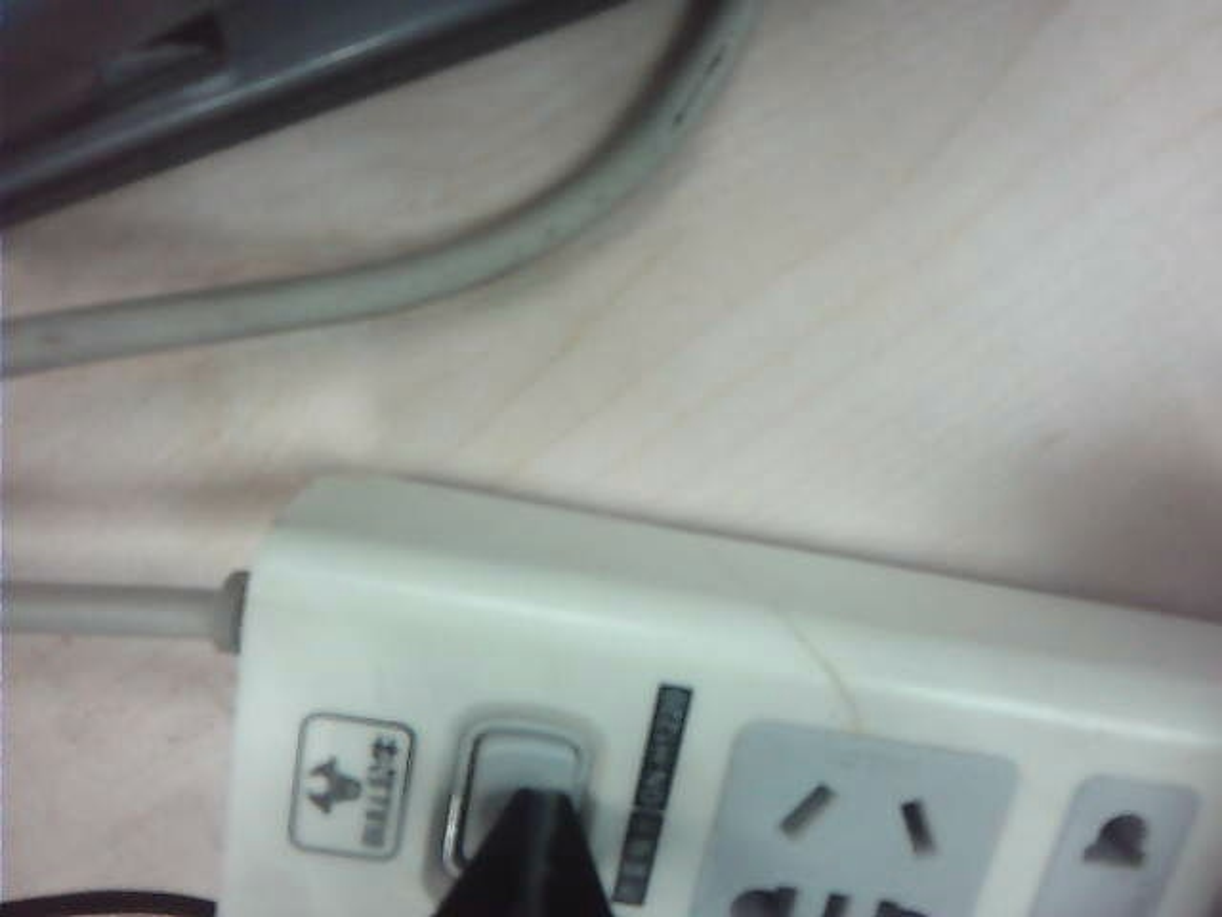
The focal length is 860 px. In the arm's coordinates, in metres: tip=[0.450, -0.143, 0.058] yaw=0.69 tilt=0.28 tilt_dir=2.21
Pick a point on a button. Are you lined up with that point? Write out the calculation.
Button: pixel (510, 784)
Spot straight below the gripper: (562, 662)
Offset right in the picture ≈ -0.003 m
Offset up in the picture ≈ 0.004 m
Picture right, in the arm's axes = (cos(yaw), sin(yaw)) = (cos(0.69), sin(0.69)) = (0.771, 0.637)
Picture up, in the arm's axes = (-sin(yaw), cos(yaw)) = (-0.637, 0.771)
Move = offset right × picture right + offset up × picture up = -0.003 × (0.771, 0.637) + 0.004 × (-0.637, 0.771) = (-0.005, 0.001) m
Target = tip + move = (0.450, -0.143) + (-0.005, 0.001) = (0.445, -0.142) m
Length of the move = √((-0.005)² + 0.001²) = 0.005 m
Lined up (within 0.02 m)? 0.005 < 0.02, so yes
